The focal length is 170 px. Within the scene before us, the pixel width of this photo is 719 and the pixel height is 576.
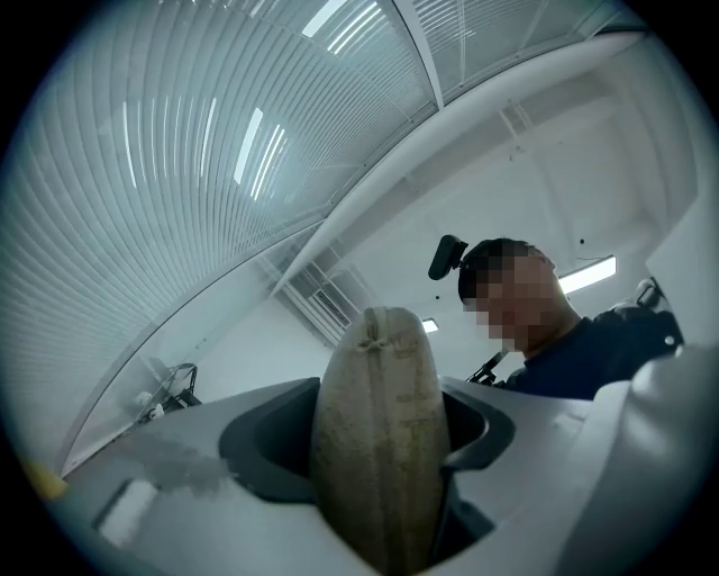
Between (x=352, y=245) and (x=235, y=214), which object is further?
(x=352, y=245)

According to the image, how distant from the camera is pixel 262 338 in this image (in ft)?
9.148

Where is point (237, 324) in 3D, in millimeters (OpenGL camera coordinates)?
(-2221, -574, -2509)

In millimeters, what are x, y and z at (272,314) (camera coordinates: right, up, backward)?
(-1814, -447, -3043)

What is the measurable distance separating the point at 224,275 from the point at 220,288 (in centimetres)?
18.3

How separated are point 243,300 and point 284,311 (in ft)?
5.653

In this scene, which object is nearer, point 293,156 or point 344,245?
point 293,156

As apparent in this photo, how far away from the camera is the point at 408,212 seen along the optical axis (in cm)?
207.5

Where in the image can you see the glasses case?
(376, 439)

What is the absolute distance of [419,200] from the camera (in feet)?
6.330

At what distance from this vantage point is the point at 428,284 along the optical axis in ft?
8.434

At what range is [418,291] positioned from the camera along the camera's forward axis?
2738 millimetres

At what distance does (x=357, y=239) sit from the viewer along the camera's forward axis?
2765 millimetres

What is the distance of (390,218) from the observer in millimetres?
2235

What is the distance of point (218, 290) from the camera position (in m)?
0.830

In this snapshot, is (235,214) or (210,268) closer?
(235,214)

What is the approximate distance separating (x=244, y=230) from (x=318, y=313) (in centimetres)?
275.1

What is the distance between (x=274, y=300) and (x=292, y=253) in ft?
6.394
